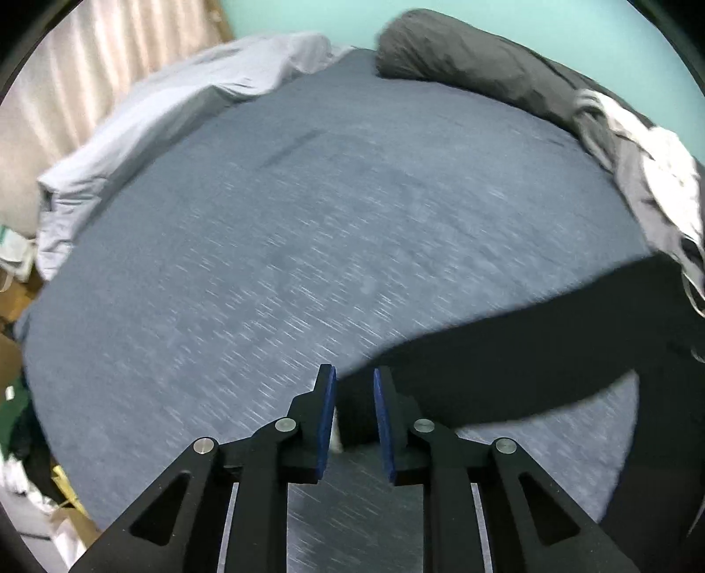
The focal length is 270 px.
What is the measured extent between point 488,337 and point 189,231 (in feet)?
1.244

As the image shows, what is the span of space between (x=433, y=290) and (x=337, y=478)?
194 millimetres

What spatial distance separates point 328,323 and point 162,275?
0.734 feet

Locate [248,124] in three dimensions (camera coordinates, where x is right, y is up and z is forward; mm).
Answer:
(-229, 380, 468)

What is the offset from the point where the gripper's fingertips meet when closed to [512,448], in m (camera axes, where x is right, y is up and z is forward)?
(0.049, -0.010, -0.067)

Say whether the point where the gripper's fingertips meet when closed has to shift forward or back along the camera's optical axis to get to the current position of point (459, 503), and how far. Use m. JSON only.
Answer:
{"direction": "back", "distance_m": 0.082}

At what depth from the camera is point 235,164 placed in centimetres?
38.7

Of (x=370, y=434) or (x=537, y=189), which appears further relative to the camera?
(x=537, y=189)

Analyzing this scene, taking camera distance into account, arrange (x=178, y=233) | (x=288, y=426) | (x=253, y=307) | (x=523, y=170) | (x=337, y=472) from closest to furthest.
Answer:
(x=288, y=426) < (x=337, y=472) < (x=253, y=307) < (x=178, y=233) < (x=523, y=170)

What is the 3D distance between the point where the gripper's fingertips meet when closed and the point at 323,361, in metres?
0.106

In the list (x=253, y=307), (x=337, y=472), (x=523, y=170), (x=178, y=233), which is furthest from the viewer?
(x=523, y=170)

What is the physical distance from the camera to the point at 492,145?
15.96 inches

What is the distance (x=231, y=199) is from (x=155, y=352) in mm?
229

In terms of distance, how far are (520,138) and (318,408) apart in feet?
2.065

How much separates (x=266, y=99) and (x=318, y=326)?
2.186 ft

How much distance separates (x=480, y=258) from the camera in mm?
281

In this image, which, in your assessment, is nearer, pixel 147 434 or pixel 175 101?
pixel 147 434

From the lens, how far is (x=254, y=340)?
241mm

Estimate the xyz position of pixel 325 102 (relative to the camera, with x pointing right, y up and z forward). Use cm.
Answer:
(-6.7, 46.0, 51.0)

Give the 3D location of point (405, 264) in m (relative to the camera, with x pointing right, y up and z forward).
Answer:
(0.053, 0.037, 0.279)

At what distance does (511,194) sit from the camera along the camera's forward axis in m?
0.337

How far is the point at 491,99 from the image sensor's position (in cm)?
52.3

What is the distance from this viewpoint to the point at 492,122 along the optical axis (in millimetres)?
457

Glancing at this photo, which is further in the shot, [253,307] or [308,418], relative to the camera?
[253,307]

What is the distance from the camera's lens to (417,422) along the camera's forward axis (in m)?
0.082

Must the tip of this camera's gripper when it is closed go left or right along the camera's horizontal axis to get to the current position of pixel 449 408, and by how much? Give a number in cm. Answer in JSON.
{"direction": "right", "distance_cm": 7.7}

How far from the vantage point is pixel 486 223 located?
1.011 ft
